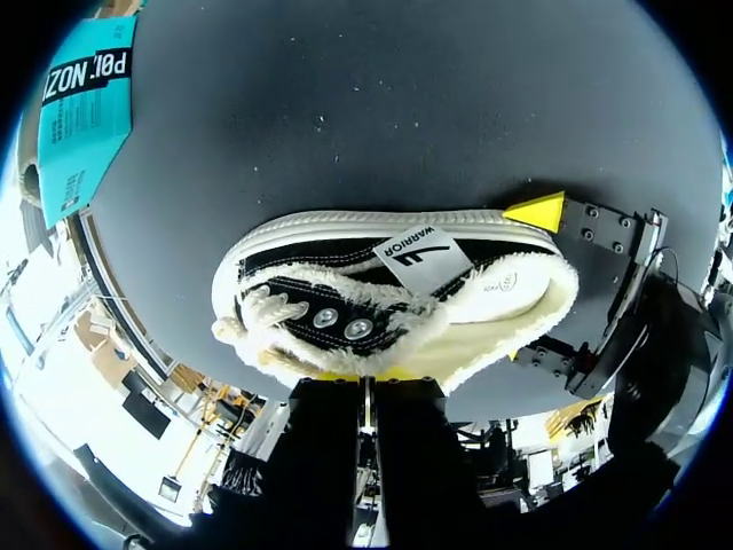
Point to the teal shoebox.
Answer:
(85, 114)

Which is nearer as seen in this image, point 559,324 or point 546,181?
point 546,181

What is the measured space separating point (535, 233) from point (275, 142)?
17.3cm

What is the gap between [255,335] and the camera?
0.386 feet

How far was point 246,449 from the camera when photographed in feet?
4.031

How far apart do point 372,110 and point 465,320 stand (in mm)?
145

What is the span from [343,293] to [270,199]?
0.104 m

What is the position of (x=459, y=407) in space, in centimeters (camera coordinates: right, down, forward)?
(11.6, 17.7, 25.7)

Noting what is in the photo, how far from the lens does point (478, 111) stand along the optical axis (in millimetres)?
107

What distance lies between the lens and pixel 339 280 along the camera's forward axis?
0.111 metres

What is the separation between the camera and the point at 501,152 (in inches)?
4.59

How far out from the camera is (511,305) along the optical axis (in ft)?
0.452

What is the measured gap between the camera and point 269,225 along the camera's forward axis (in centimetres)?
15.6

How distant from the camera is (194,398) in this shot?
7.277ft

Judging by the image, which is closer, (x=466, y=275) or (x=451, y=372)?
(x=466, y=275)

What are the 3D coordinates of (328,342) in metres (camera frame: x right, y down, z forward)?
(-0.017, 0.030, 0.094)

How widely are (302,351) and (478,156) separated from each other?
0.456ft

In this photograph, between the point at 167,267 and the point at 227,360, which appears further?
the point at 227,360
